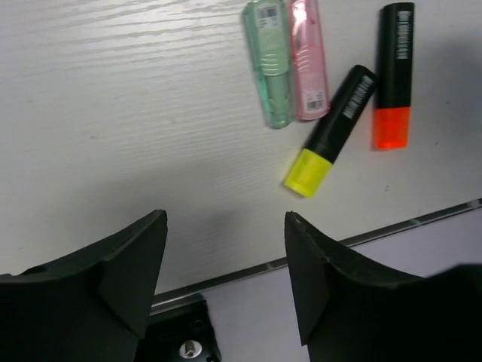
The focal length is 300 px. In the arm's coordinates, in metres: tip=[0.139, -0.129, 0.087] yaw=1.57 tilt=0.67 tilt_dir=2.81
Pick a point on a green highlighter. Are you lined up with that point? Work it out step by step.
Green highlighter: at (265, 18)
Spot straight below the gripper: (202, 180)
Gap right in the image ≈ 0.041 m
Gap up in the image ≈ 0.108 m
Image right, in the arm's axes = (cos(yaw), sin(yaw)) = (cos(1.57), sin(1.57)) = (0.001, 1.000)
Image up, in the arm's axes = (-sin(yaw), cos(yaw)) = (-1.000, 0.001)
Move = gap right × image right + gap up × image up = 0.041 × (0.001, 1.000) + 0.108 × (-1.000, 0.001) = (-0.108, 0.041) m
New position = tip + move = (0.139, -0.129) + (-0.108, 0.041) = (0.031, -0.088) m
Distance to move = √((-0.108)² + 0.041²) = 0.116 m
Lined up (within 0.02 m)? 0.116 ≥ 0.02, so no
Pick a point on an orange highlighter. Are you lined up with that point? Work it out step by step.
Orange highlighter: at (395, 47)
Spot straight below the gripper: (202, 180)
Gap right in the image ≈ 0.141 m
Gap up in the image ≈ 0.096 m
Image right, in the arm's axes = (cos(yaw), sin(yaw)) = (cos(1.57), sin(1.57)) = (0.001, 1.000)
Image up, in the arm's axes = (-sin(yaw), cos(yaw)) = (-1.000, 0.001)
Move = gap right × image right + gap up × image up = 0.141 × (0.001, 1.000) + 0.096 × (-1.000, 0.001) = (-0.096, 0.141) m
New position = tip + move = (0.139, -0.129) + (-0.096, 0.141) = (0.043, 0.012) m
Distance to move = √((-0.096)² + 0.141²) = 0.171 m
Lined up (within 0.02 m)? 0.171 ≥ 0.02, so no
